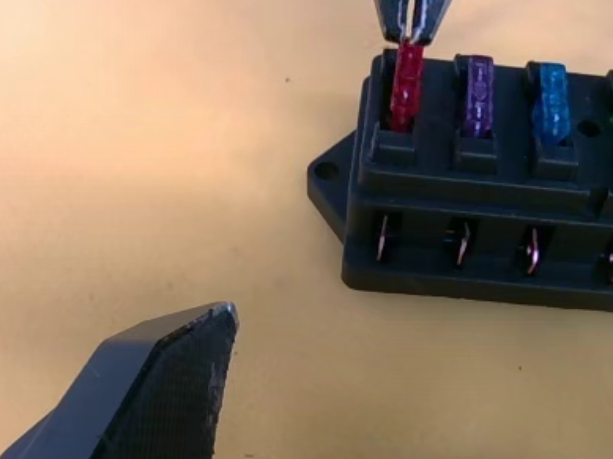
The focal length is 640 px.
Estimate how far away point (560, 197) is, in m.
0.13
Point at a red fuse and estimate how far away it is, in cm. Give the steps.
Position in the image: (405, 85)
Opposite edges: (400, 131), (413, 44)
Apparent size = √((413 - 400)² + (131 - 44)²) = 88 px
Actual size ≈ 1.8 cm
Distance from the camera = focal length × actual size / apparent size = 640 × 1.8 / 88 = 13.1 cm
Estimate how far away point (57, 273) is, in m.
0.14
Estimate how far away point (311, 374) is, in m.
0.13
